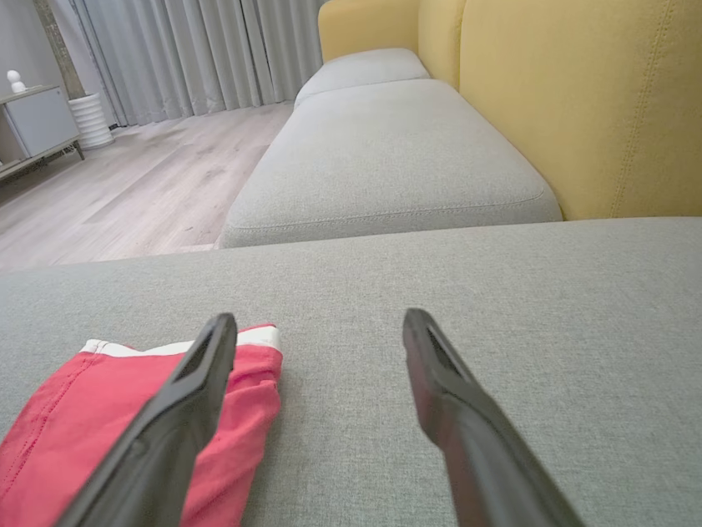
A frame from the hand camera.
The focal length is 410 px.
<question>need distance the spot at (89, 36) to the spot at (689, 26)
Report lengths in m. No need to be exact. Answer in JSON.</question>
<answer>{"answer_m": 4.3}</answer>
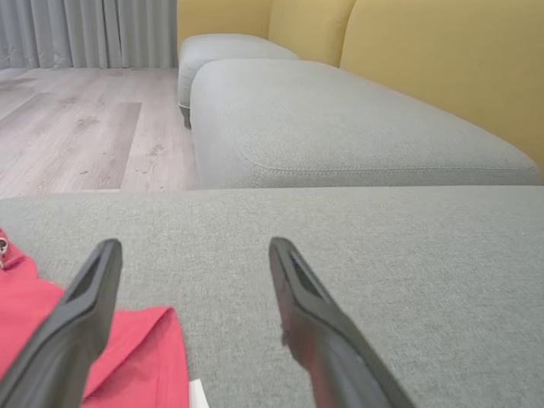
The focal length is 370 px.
<question>need distance the spot at (114, 113) to the spot at (501, 384)
Report lengths in m. No need to be exact. Answer in JSON.</question>
<answer>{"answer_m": 2.2}</answer>
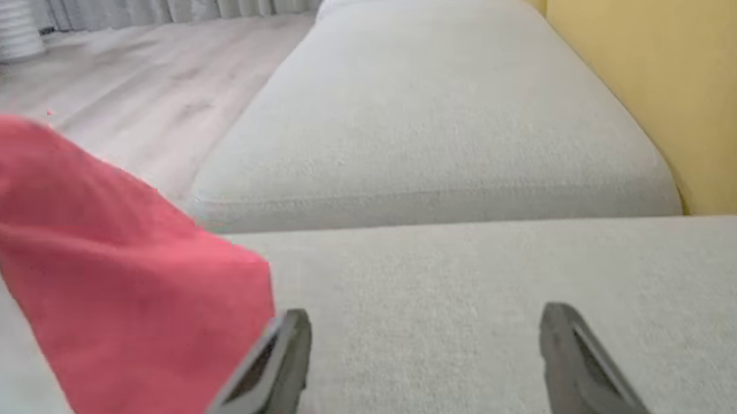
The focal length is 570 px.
<question>need distance the spot at (349, 392) to the spot at (717, 330)
Report lengths in m. No need to be exact. Answer in JSON.</question>
<answer>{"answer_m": 0.2}</answer>
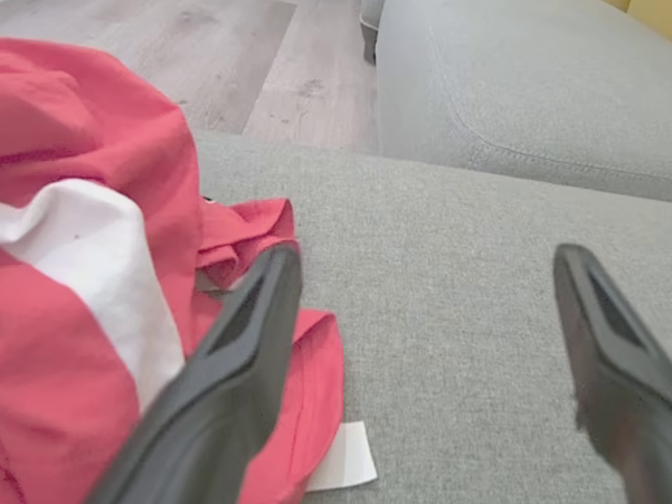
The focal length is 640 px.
<question>need distance the spot at (660, 122) to the spot at (536, 251)
Report lengths in m. No need to be exact. Answer in JSON.</question>
<answer>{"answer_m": 0.4}</answer>
